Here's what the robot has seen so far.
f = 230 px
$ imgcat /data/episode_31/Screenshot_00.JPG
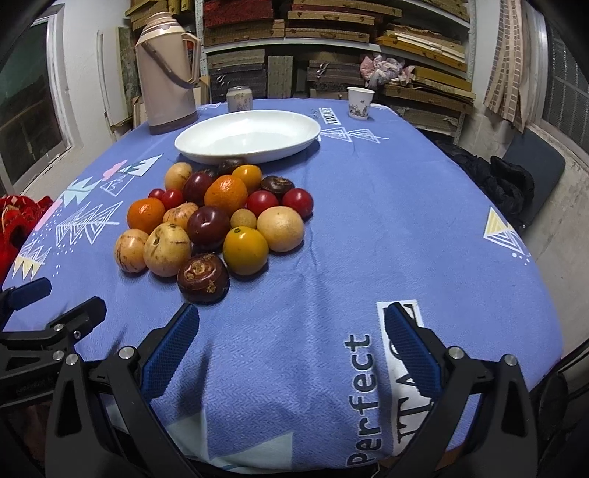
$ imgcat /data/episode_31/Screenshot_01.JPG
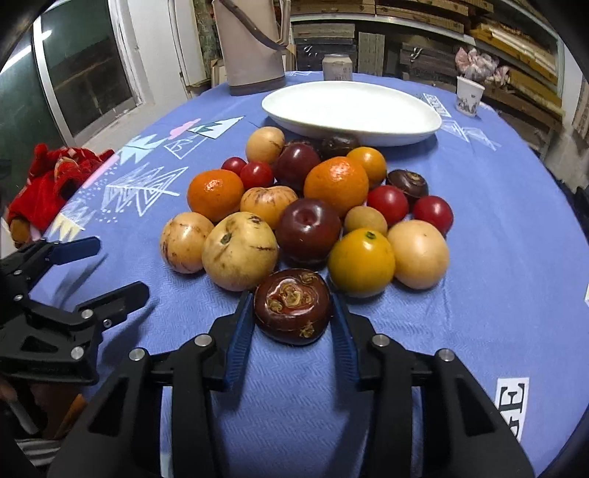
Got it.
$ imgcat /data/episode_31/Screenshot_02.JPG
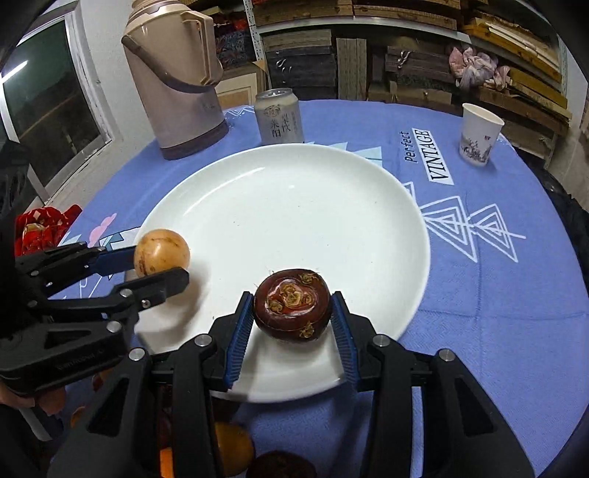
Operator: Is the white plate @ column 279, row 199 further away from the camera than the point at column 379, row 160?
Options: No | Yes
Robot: No
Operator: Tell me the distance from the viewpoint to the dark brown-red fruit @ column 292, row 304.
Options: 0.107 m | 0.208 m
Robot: 0.107 m
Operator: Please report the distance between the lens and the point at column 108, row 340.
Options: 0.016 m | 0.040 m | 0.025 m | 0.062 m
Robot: 0.062 m
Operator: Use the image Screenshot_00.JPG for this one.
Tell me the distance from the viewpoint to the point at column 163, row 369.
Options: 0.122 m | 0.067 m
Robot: 0.067 m
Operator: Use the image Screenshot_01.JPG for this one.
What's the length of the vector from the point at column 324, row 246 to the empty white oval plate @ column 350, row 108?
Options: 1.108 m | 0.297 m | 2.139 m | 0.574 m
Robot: 0.297 m
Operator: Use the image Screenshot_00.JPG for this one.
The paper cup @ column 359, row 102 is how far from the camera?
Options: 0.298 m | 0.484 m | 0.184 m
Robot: 0.484 m
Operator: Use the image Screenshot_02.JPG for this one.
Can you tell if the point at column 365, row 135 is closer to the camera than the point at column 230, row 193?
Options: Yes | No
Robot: No
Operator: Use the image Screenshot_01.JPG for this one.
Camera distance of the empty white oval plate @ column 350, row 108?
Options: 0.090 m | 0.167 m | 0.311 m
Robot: 0.311 m
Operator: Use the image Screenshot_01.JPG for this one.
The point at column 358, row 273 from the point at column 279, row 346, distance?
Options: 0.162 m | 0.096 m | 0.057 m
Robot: 0.057 m
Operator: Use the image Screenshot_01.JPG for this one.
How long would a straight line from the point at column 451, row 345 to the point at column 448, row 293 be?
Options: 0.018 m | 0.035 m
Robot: 0.035 m
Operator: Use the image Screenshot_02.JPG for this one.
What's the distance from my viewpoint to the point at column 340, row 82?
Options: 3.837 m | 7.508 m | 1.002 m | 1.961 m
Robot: 1.002 m
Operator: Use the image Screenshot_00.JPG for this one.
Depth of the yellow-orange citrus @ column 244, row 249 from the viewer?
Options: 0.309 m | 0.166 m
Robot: 0.166 m
